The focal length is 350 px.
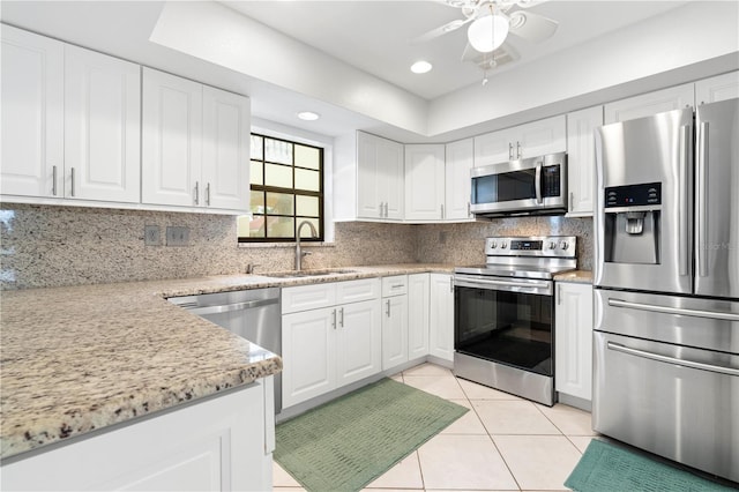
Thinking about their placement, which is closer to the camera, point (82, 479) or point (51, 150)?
point (82, 479)

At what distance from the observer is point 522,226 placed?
10.8ft

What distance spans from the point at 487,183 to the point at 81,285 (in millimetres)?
3037

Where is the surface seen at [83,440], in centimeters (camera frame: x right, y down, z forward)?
(-44, 30, 54)

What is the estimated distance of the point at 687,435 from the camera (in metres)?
1.77

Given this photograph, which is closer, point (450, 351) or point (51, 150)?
point (51, 150)

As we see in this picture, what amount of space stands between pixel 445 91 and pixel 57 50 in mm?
2707

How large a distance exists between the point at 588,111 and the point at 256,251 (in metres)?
2.77

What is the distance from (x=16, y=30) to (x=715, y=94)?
148 inches

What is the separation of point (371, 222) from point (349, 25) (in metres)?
1.85

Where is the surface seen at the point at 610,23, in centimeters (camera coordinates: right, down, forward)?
(153, -141, 224)

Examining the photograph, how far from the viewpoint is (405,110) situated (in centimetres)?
318

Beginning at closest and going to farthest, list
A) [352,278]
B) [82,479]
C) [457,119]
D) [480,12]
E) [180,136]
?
[82,479] → [480,12] → [180,136] → [352,278] → [457,119]

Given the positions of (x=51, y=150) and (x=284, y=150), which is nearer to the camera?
(x=51, y=150)

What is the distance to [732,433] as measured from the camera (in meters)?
1.66

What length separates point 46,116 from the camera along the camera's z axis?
1716 millimetres

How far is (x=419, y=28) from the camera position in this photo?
231 cm

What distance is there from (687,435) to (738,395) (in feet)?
1.02

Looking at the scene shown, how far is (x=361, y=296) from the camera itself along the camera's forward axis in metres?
2.76

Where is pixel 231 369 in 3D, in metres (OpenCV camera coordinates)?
(-0.27, 0.24, 0.69)

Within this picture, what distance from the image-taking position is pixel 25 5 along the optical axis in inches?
59.9

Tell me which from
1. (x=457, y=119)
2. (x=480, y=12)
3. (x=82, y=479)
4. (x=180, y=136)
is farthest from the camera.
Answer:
(x=457, y=119)

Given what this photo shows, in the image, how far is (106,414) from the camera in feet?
1.77
